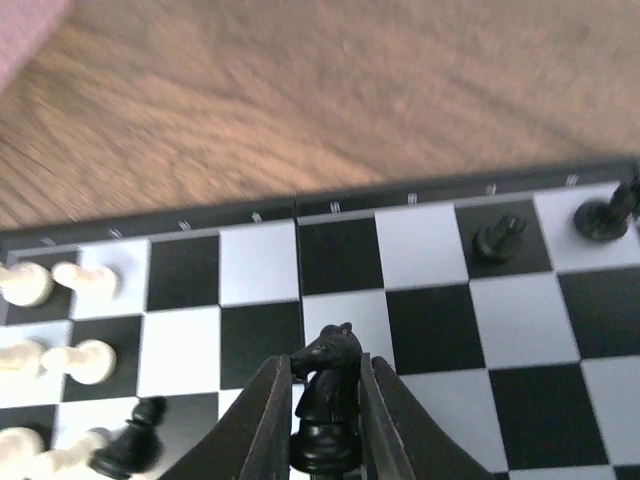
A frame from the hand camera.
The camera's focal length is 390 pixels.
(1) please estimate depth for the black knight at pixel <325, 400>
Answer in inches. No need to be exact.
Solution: Looking through the camera, the black knight at pixel <325, 400> is about 3 in away.
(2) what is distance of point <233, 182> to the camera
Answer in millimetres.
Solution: Seen from the camera, point <233, 182> lies at a depth of 191 mm.
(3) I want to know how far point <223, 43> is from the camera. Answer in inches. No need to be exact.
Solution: Along the camera's viewing axis, point <223, 43> is 9 in out.
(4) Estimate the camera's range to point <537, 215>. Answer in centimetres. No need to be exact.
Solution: Measured from the camera, point <537, 215> is 15 cm away.
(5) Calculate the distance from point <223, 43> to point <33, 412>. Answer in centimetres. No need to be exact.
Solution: Between point <223, 43> and point <33, 412>, the distance is 20 cm.
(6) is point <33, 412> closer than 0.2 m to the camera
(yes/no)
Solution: yes
